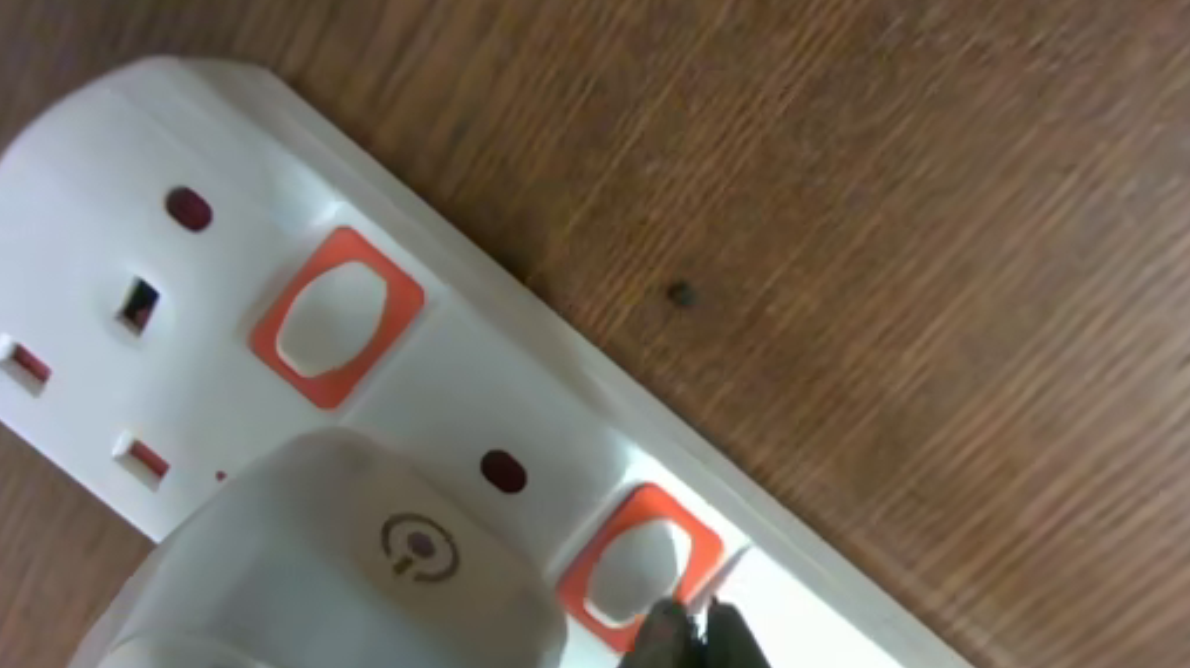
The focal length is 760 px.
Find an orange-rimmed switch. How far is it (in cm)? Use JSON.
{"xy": [654, 528], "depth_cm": 10.9}
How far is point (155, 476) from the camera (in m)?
0.118
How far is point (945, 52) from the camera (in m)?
0.107
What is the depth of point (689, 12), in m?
0.111
